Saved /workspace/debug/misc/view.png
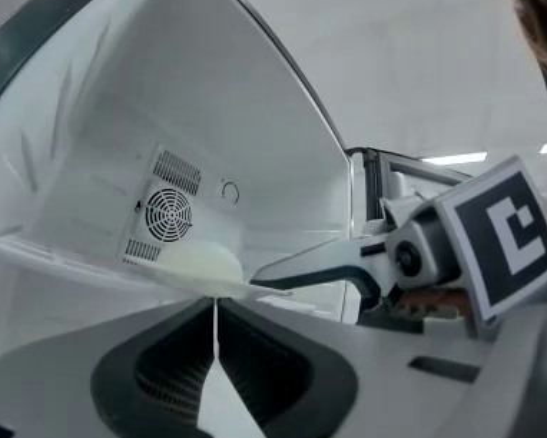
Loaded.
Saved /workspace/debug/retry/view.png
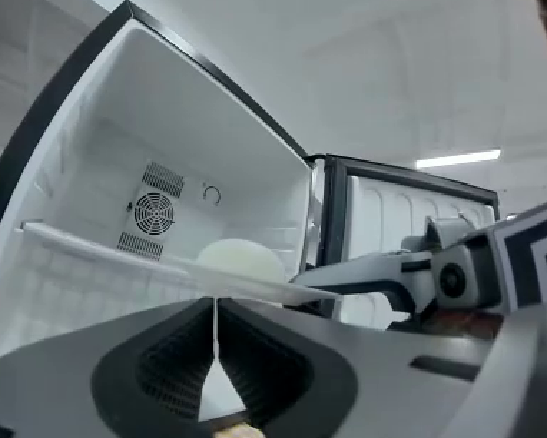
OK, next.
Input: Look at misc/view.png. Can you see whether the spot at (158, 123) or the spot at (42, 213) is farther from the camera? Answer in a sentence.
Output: Between the spot at (158, 123) and the spot at (42, 213), the greater distance from the camera belongs to the spot at (158, 123).
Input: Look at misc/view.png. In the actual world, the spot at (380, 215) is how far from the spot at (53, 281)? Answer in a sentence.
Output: Measured in 3D, the distance from the spot at (380, 215) to the spot at (53, 281) is 17.3 in.
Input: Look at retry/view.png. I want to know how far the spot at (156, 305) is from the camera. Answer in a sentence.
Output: The range from the camera to the spot at (156, 305) is 14.4 in.
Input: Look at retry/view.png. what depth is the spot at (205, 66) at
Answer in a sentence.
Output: Looking through the camera, the spot at (205, 66) is about 8.6 in away.
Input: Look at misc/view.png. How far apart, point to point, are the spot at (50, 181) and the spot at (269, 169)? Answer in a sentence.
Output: The spot at (50, 181) and the spot at (269, 169) are 13.4 in apart.
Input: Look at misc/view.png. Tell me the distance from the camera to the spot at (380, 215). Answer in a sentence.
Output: The spot at (380, 215) lies at roughly 12.8 in from the camera.
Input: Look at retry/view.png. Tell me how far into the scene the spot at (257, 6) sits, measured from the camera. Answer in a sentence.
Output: Measured from the camera, the spot at (257, 6) is 71.2 in away.
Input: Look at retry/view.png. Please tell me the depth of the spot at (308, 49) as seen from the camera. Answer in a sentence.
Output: The spot at (308, 49) lies at roughly 92.0 in from the camera.
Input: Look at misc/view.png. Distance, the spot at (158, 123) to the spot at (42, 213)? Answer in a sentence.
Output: The actual distance between the spot at (158, 123) and the spot at (42, 213) is close to 8.2 in.
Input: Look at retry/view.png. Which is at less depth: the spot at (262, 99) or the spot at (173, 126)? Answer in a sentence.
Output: Comparing the spot at (262, 99) with the spot at (173, 126), the nearer to the camera is the spot at (173, 126).
